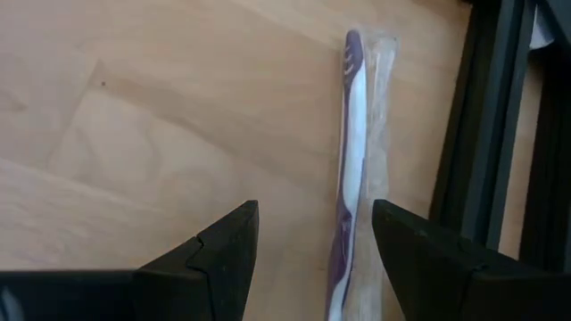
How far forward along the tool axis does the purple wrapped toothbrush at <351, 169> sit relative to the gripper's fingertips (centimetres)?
1.6 centimeters
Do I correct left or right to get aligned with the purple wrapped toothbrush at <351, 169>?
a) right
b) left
a) right
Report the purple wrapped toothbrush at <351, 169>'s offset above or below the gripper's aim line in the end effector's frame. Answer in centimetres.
up: 1.0 centimeters
